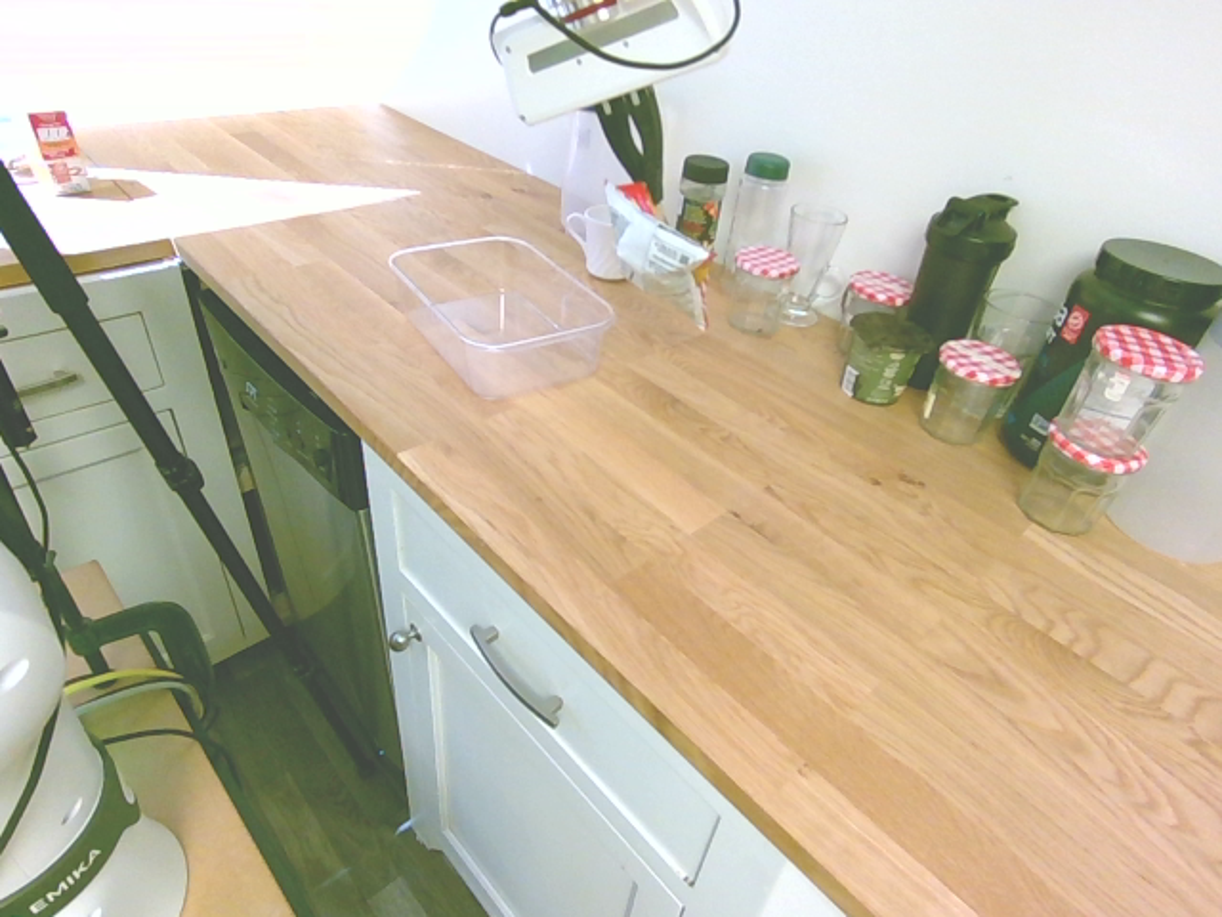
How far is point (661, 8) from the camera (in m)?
0.59
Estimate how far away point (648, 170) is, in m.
0.67
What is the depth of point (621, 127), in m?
0.66
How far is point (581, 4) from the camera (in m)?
0.59
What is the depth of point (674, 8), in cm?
58.0
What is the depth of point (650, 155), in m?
0.66
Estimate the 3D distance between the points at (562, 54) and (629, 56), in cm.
6.1
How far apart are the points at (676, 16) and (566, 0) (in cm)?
8.8
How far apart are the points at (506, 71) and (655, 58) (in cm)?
13.8
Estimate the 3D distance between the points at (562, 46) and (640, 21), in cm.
7.2
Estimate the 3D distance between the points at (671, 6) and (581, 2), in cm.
7.0
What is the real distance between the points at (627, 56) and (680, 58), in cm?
4.5
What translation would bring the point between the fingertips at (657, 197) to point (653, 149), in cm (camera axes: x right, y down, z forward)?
-0.6, -2.9, -3.6
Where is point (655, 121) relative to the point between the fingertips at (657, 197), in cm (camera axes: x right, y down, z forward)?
-0.4, -5.4, -3.6
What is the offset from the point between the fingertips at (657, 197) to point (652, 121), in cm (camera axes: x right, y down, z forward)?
-0.8, -5.1, -4.4
